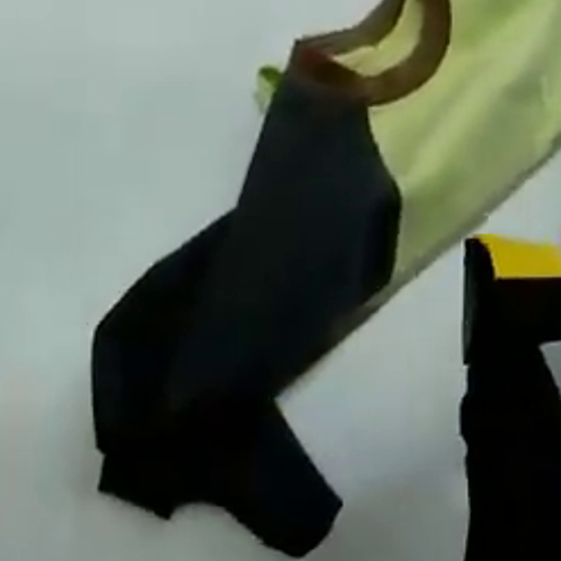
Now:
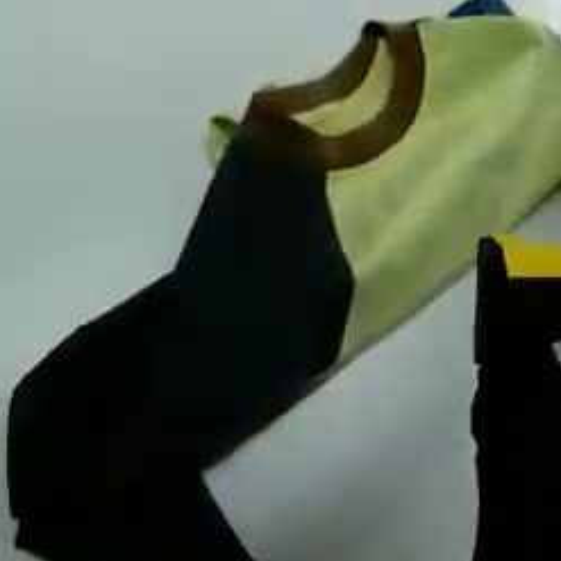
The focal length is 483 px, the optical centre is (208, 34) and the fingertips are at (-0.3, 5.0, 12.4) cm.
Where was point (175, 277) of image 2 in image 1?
[237, 212]
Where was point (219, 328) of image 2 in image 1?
[282, 248]
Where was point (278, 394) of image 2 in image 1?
[341, 314]
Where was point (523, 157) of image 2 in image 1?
[550, 88]
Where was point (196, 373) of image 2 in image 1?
[265, 292]
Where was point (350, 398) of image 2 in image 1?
[417, 317]
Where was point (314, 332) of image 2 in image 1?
[369, 253]
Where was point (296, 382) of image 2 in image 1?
[357, 302]
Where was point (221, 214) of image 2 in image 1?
[274, 153]
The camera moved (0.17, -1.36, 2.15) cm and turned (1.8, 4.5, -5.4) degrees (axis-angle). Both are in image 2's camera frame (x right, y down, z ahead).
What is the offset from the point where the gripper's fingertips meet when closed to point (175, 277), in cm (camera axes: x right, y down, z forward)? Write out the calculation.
Match in image 1: (237, 212)
Lens distortion: too large to triangulate
Depth by eye ≈ 16.7 cm
Right of the camera ≈ -1.2 cm
Down from the camera ≈ 9.2 cm
From the fingertips = (right, down, depth) - fingertips = (-1.2, 9.2, 16.7) - (-0.3, 5.0, 12.4) = (-0.9, 4.2, 4.3) cm
Would the fingertips close on that exact spot? no
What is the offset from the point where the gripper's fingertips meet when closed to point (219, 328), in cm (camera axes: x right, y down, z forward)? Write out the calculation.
Match in image 1: (282, 248)
Lens distortion: too large to triangulate
Depth by eye ≈ 14.8 cm
Right of the camera ≈ 0.4 cm
Down from the camera ≈ 10.4 cm
From the fingertips = (right, down, depth) - fingertips = (0.4, 10.4, 14.8) - (-0.3, 5.0, 12.4) = (0.7, 5.4, 2.4) cm
Would the fingertips close on that exact spot? no
